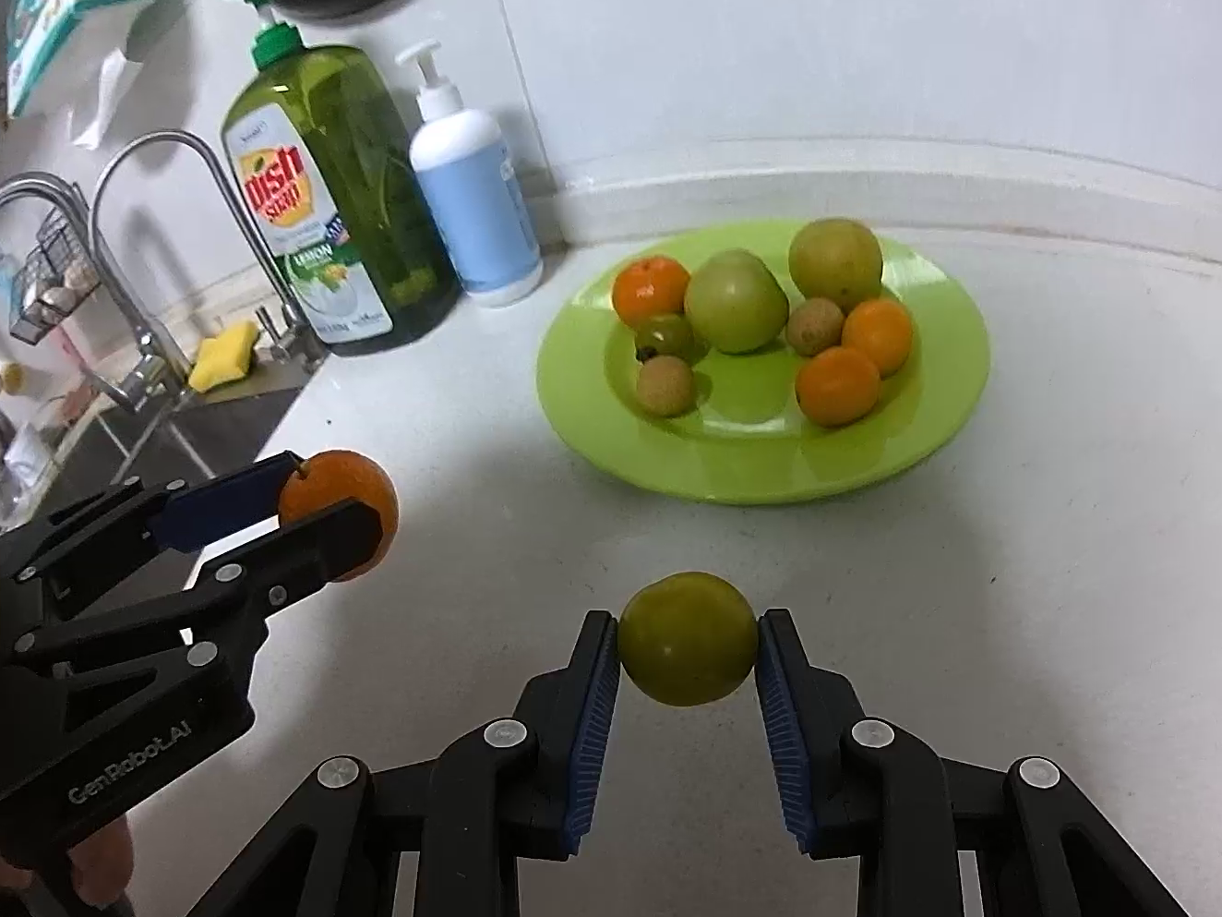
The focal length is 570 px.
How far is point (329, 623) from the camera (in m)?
0.21
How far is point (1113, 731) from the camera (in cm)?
13.4
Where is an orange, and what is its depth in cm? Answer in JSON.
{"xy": [840, 381], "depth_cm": 21.7}
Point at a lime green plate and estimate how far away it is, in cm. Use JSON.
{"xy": [748, 448], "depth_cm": 22.7}
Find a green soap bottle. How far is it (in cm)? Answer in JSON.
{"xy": [317, 139], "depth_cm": 23.7}
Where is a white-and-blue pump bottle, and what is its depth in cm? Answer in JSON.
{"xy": [460, 156], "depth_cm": 27.7}
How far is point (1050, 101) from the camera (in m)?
0.27
